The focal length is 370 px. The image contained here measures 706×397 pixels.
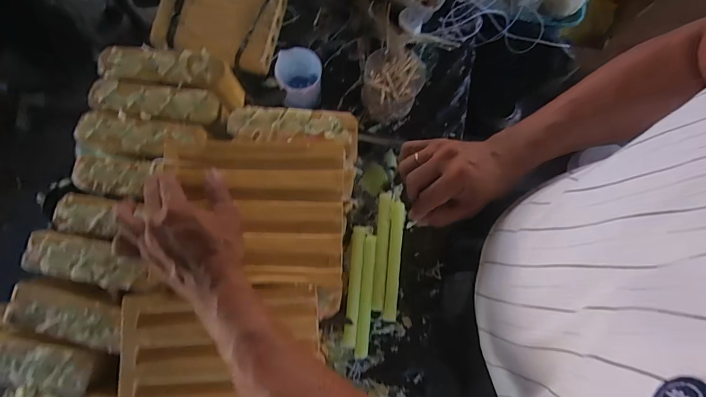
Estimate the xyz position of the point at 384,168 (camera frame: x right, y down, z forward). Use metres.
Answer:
(0.056, -0.054, 0.665)

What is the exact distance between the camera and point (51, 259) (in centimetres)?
44.1

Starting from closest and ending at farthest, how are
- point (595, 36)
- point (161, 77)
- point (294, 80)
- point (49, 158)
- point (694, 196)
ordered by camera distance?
1. point (694, 196)
2. point (161, 77)
3. point (294, 80)
4. point (595, 36)
5. point (49, 158)

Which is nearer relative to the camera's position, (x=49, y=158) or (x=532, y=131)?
(x=532, y=131)

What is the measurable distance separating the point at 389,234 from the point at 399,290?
0.322 feet

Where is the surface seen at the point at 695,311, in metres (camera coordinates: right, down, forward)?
(0.163, 0.054, 0.177)

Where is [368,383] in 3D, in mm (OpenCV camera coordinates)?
(26, 308, 618)

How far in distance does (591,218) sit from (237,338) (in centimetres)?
30.3

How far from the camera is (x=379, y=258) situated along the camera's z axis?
2.112 feet

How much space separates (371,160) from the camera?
26.62 inches

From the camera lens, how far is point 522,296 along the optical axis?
12.44 inches

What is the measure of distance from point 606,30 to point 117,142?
1.39 metres

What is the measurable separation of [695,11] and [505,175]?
1.18 m

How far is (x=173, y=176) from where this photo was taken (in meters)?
0.44

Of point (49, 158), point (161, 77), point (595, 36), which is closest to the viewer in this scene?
point (161, 77)

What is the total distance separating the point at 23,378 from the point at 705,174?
2.131 feet

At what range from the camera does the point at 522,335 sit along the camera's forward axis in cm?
31.0

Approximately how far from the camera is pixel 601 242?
0.845 ft

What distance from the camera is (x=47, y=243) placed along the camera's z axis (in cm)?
45.5

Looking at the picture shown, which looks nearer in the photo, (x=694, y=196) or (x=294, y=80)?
(x=694, y=196)

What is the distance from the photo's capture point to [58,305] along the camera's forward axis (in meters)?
0.43

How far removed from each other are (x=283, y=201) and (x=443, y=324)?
0.38 meters

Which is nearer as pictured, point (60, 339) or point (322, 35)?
point (60, 339)
